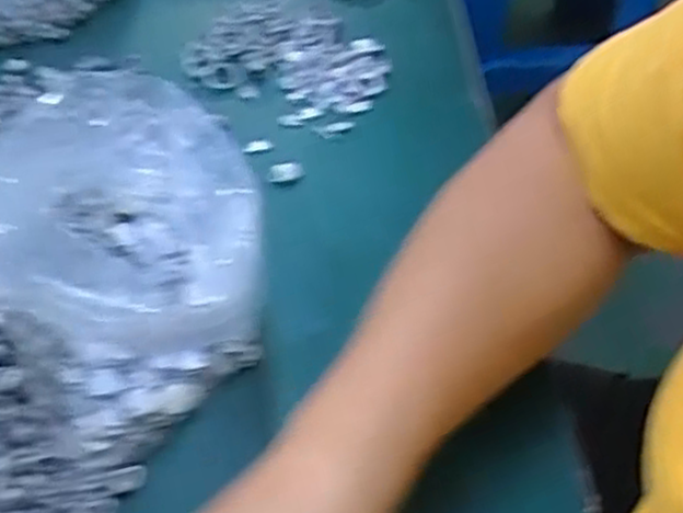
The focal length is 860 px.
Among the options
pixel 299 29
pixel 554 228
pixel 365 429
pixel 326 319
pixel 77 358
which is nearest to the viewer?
pixel 365 429

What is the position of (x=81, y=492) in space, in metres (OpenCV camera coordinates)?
(-0.111, 0.100, 0.364)

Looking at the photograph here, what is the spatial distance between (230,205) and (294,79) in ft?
0.436

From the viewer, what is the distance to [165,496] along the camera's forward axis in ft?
1.227

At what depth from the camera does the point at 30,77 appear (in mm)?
535

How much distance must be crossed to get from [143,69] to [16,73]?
83 millimetres

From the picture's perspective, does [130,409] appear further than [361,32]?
No

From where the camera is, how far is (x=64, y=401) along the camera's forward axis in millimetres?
381

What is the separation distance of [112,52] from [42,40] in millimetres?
58

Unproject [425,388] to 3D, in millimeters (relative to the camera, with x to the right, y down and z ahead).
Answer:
(31, 49, 324)

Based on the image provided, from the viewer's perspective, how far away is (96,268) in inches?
16.39

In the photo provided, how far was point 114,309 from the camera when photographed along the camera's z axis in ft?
1.330

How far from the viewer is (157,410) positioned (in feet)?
1.254

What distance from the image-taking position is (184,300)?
0.412 meters

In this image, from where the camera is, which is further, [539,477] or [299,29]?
[299,29]

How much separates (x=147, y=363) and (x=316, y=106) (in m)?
0.202

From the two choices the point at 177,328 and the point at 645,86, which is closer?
the point at 645,86

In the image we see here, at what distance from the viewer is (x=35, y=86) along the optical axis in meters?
0.530

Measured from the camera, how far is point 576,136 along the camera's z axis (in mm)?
345

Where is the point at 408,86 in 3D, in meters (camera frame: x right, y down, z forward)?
(0.042, -0.105, 0.529)

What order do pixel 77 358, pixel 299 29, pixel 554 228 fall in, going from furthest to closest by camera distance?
pixel 299 29 → pixel 77 358 → pixel 554 228

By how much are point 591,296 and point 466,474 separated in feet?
0.302

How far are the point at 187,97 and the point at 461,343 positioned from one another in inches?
10.64
